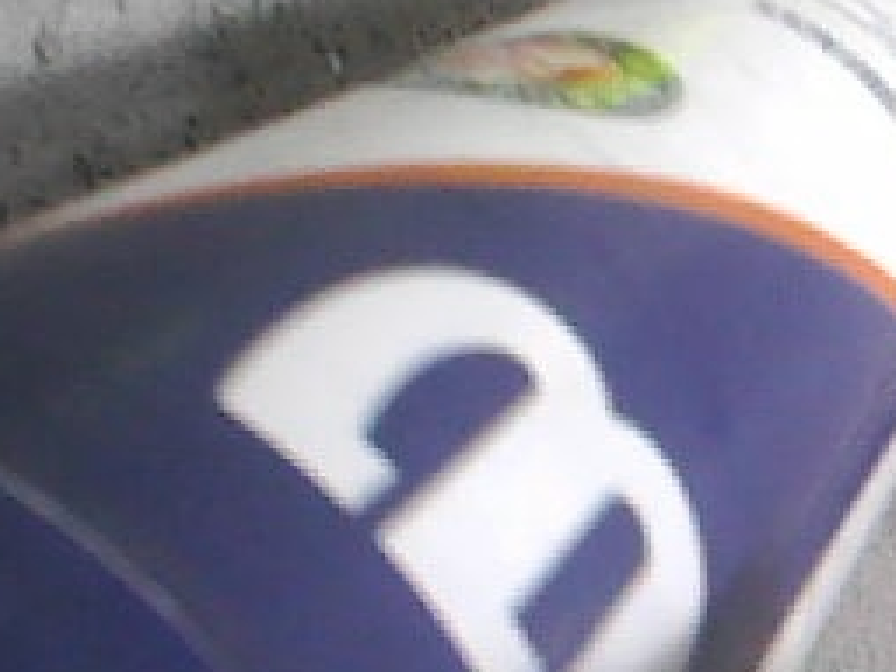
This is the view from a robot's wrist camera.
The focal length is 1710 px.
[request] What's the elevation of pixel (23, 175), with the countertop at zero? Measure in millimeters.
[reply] 0 mm
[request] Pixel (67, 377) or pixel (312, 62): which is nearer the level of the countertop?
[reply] pixel (312, 62)
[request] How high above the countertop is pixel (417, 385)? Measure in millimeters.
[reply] 68 mm
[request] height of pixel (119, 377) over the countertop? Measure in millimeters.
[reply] 61 mm
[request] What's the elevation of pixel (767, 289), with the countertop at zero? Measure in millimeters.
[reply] 72 mm
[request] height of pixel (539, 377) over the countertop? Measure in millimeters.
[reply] 70 mm
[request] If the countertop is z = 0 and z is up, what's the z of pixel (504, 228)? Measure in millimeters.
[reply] 64 mm
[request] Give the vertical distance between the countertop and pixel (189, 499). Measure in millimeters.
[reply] 69 mm
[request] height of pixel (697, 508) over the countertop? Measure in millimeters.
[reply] 73 mm
